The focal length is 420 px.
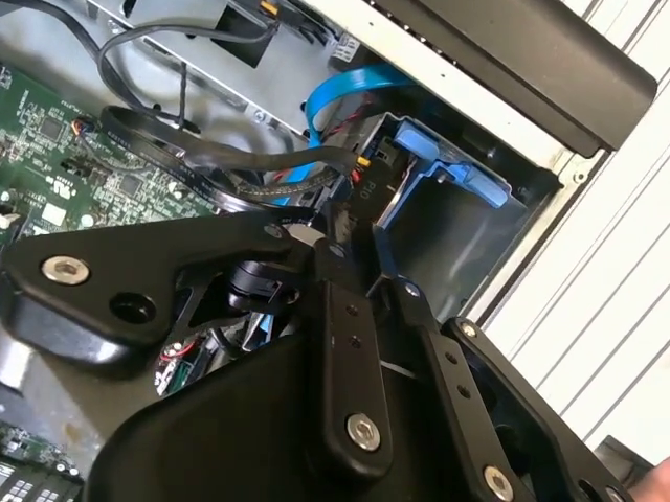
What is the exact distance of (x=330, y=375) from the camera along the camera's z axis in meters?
0.073

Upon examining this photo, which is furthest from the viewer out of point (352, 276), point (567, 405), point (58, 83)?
point (567, 405)

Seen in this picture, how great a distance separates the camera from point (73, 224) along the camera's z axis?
29.1 centimetres

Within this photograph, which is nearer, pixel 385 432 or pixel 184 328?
pixel 385 432

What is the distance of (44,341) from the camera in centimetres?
6.5

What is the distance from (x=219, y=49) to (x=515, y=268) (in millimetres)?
164

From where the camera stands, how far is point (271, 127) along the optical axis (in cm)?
29.3

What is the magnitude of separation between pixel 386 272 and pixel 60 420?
0.295 ft

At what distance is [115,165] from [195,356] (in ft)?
0.484

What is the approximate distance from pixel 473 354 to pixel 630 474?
0.672 metres

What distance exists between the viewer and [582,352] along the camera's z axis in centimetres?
35.7

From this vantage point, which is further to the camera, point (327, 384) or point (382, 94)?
point (382, 94)

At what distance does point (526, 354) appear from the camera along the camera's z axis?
0.354 meters

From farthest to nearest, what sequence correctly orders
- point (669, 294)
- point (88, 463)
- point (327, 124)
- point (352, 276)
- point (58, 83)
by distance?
point (669, 294)
point (58, 83)
point (327, 124)
point (352, 276)
point (88, 463)

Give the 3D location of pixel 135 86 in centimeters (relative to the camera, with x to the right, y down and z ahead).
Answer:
(-13.5, -11.2, 28.1)

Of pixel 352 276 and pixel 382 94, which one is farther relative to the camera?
pixel 382 94

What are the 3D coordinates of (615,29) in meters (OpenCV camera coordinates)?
(0.194, -0.152, 0.283)

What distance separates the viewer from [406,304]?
4.58 inches

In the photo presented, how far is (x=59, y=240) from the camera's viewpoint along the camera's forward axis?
2.89 inches

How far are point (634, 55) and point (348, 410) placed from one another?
1.131 feet

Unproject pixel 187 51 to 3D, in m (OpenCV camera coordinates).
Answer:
(-0.069, -0.093, 0.194)

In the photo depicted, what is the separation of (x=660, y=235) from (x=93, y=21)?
439 mm

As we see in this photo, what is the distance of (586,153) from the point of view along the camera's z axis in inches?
5.71
